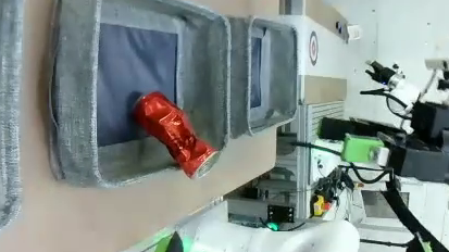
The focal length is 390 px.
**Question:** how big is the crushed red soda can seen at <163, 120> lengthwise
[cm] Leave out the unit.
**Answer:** 13.2

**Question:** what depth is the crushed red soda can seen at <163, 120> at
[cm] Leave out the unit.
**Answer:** 48.9

